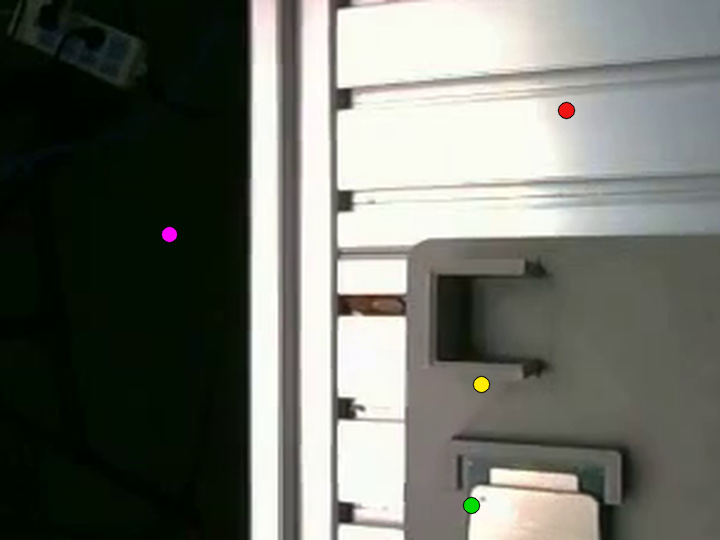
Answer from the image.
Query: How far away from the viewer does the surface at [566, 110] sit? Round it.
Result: 32cm.
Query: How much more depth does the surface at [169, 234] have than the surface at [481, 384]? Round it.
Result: 85cm.
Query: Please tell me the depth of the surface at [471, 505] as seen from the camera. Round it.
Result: 30cm.
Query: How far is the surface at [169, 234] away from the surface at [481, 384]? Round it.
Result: 90cm.
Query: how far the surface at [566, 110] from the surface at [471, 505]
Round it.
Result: 13cm.
